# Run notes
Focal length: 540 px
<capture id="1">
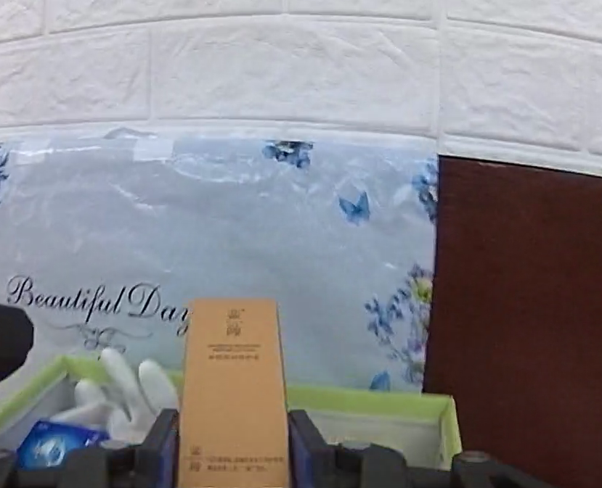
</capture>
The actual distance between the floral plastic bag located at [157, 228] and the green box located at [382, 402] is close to 189 millimetres.
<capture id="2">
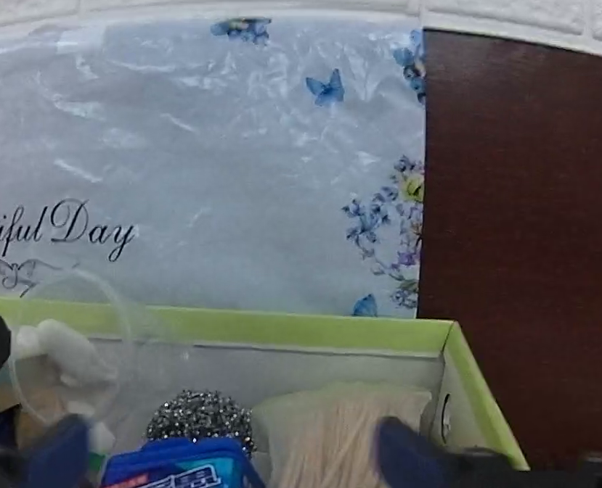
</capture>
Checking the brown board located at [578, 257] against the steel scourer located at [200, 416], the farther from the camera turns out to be the brown board.
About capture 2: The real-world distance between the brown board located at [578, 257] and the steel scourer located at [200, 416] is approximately 209 millimetres.
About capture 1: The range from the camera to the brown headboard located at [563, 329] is 314 millimetres.
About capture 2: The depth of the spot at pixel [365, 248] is 275 millimetres.
